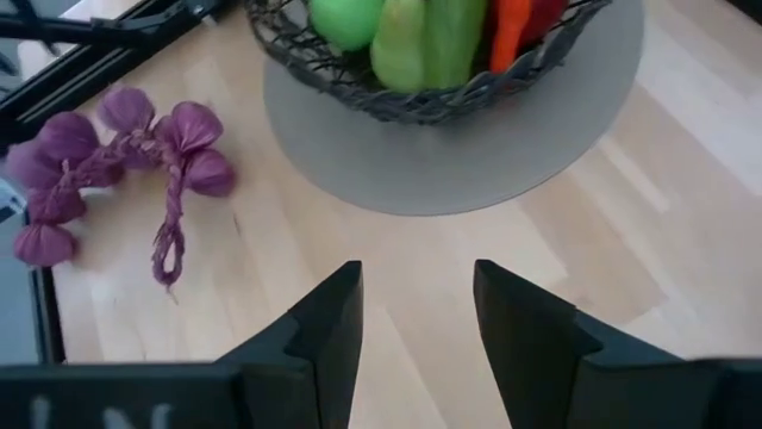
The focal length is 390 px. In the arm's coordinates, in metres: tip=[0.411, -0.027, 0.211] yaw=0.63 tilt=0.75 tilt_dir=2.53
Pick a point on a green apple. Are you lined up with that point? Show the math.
Green apple: pixel (345, 18)
Spot straight below the gripper: (471, 326)
Offset right in the picture: about -0.082 m
Offset up in the picture: about 0.258 m
Picture right, in the arm's axes = (cos(yaw), sin(yaw)) = (cos(0.63), sin(0.63)) = (0.808, 0.589)
Picture up, in the arm's axes = (-sin(yaw), cos(yaw)) = (-0.589, 0.808)
Move = offset right * picture right + offset up * picture up = -0.082 * (0.808, 0.589) + 0.258 * (-0.589, 0.808) = (-0.218, 0.160) m
Target = tip + move = (0.411, -0.027) + (-0.218, 0.160) = (0.193, 0.133) m
Distance to move = sqrt((-0.218)^2 + 0.160^2) = 0.270 m
Lined up (within 0.02 m)? 0.270 >= 0.02, so no
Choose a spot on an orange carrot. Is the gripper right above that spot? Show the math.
Orange carrot: pixel (514, 25)
Spot straight below the gripper: (471, 326)
Offset right in the picture: about 0.054 m
Offset up in the picture: about 0.206 m
Picture right, in the arm's axes = (cos(yaw), sin(yaw)) = (cos(0.63), sin(0.63)) = (0.808, 0.589)
Picture up, in the arm's axes = (-sin(yaw), cos(yaw)) = (-0.589, 0.808)
Move = offset right * picture right + offset up * picture up = 0.054 * (0.808, 0.589) + 0.206 * (-0.589, 0.808) = (-0.078, 0.198) m
Target = tip + move = (0.411, -0.027) + (-0.078, 0.198) = (0.333, 0.171) m
Distance to move = sqrt((-0.078)^2 + 0.198^2) = 0.213 m
Lined up (within 0.02 m)? 0.213 >= 0.02, so no
